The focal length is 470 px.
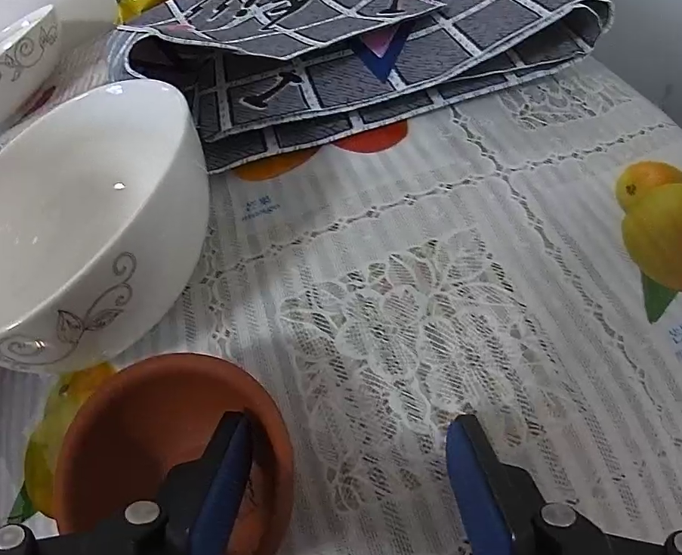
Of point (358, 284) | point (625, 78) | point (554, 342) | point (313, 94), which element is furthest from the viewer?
point (625, 78)

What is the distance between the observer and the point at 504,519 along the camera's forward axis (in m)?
0.072

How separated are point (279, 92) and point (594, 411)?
0.606ft

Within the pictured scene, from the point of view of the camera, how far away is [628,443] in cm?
11.1

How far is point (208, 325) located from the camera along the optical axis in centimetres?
16.2

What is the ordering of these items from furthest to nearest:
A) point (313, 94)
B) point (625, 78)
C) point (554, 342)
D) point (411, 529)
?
point (625, 78)
point (313, 94)
point (554, 342)
point (411, 529)

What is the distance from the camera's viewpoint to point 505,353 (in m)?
0.136

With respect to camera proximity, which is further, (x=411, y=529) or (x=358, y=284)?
(x=358, y=284)

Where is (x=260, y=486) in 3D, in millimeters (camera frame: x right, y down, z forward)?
(-19, 50, 103)

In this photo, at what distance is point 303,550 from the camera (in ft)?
0.367

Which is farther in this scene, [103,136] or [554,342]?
[103,136]

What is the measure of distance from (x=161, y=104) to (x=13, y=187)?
8.4 cm

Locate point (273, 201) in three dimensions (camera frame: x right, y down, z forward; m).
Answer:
(-0.028, -0.032, 0.192)

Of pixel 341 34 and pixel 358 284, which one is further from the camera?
pixel 341 34

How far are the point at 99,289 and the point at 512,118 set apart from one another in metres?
0.184

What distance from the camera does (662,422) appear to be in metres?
0.111

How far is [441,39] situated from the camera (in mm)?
205

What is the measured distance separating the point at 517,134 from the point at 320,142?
0.088 metres

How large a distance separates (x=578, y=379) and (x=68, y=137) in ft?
0.721

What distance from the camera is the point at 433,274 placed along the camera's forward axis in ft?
0.514

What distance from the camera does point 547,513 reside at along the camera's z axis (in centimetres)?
7.1

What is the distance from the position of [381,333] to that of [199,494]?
3.28 inches

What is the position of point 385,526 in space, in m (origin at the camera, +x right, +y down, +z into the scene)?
(0.012, 0.067, 0.113)
